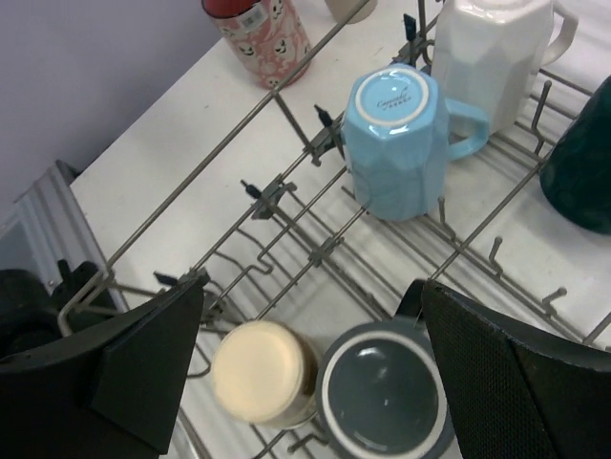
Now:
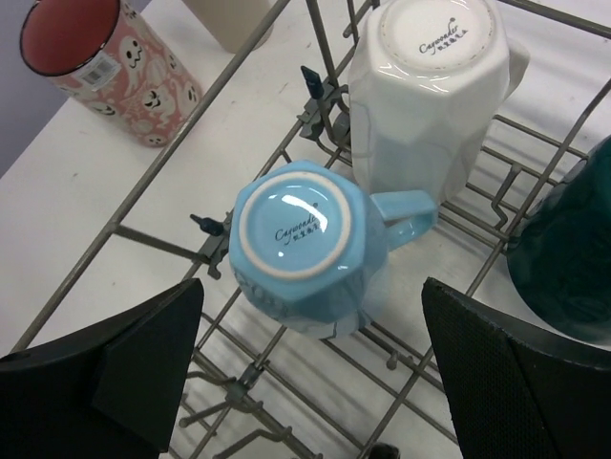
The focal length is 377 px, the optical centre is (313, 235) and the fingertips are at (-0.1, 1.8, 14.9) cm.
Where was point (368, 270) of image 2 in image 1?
[433, 141]
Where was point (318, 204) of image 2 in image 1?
[408, 87]
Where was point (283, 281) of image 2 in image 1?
[379, 127]
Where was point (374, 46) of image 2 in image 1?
out of view
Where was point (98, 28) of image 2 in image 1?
out of view
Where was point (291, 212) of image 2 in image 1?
[390, 91]
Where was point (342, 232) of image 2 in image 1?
[421, 102]
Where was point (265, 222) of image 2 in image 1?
[372, 95]
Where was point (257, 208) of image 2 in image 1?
[368, 87]
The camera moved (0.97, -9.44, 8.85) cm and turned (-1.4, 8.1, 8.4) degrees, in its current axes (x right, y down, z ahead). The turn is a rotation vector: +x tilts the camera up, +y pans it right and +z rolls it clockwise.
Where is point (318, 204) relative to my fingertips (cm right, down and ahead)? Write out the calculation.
Match in image 1: (408, 87)
Lens distortion: small
Corrected for the turn = (408, 87) rotated by (1.4, -8.1, -8.4) degrees = (331, 71)
Disparity in y = 71 - 204 = -133 px
Pixels from centre = 71 - 235 = -164 px
Depth = (focal length × move down - pixels from centre × move ahead) / disparity = (377 × (-9.44) - (-164) × 8.85) / (-133) = (-3558.88 - (-1451.4)) / (-133) = -2107.48 / (-133) = 15.8 cm
Right of the camera = (x - centre x) × depth / focal length = (318 - 313) × 15.8 / 377 = 0.2 cm
Down from the camera = (y - centre y) × depth / focal length = (204 - 235) × 15.8 / 377 = -1.3 cm
From the fingertips = (right, down, depth) - fingertips = (0.2, -1.3, 15.8) - (-0.1, 1.8, 14.9) = (0.3, -3.1, 0.9) cm
Would closing now pinch that exact spot? no
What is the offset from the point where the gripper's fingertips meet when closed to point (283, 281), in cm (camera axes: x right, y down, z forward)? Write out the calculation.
Match in image 1: (379, 127)
Lens distortion: small
Corrected for the turn = (379, 127) rotated by (1.4, -8.1, -8.4) degrees = (309, 114)
Disparity in y = 114 - 281 = -167 px
Pixels from centre = 114 - 235 = -121 px
Depth = (focal length × move down - pixels from centre × move ahead) / disparity = (377 × (-9.44) - (-121) × 8.85) / (-167) = (-3558.88 - (-1070.85)) / (-167) = -2488.03 / (-167) = 14.9 cm
Right of the camera = (x - centre x) × depth / focal length = (283 - 313) × 14.9 / 377 = -1.2 cm
Down from the camera = (y - centre y) × depth / focal length = (281 - 235) × 14.9 / 377 = 1.8 cm
From the fingertips = (right, down, depth) - fingertips = (-1.2, 1.8, 14.9) - (-0.1, 1.8, 14.9) = (-1.1, 0.0, 0.0) cm
Would closing now pinch that exact spot? yes
